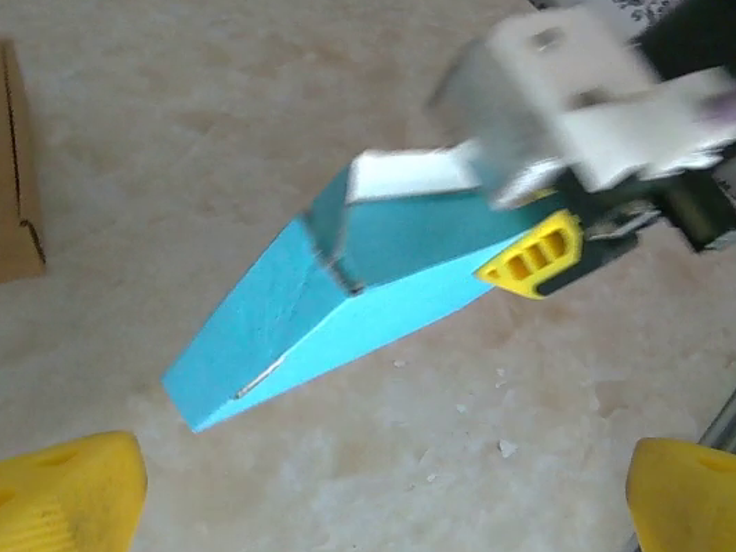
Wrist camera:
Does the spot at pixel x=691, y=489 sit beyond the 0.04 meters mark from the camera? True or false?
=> true
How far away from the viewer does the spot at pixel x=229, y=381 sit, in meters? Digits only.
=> 0.200
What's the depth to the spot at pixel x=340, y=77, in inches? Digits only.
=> 20.7
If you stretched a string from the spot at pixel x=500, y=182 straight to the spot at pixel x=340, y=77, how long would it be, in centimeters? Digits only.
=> 42.3
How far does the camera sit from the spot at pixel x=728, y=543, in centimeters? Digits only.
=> 6.8
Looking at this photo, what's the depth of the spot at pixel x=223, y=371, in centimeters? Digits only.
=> 20.1
